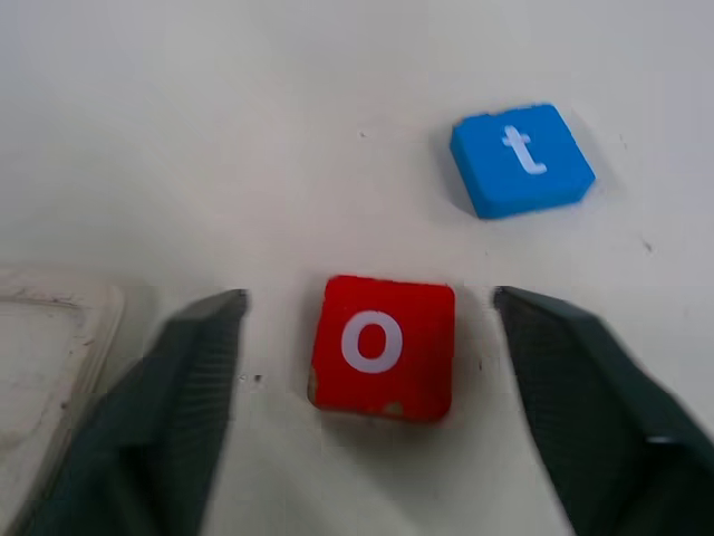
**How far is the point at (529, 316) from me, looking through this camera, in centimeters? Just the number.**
8.8

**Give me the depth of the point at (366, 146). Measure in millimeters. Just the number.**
153

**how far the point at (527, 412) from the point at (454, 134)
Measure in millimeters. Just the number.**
89

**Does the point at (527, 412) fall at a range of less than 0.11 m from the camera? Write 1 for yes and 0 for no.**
1

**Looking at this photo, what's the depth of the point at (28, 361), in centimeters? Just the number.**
10.8

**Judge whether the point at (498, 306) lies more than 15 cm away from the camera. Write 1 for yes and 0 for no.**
0

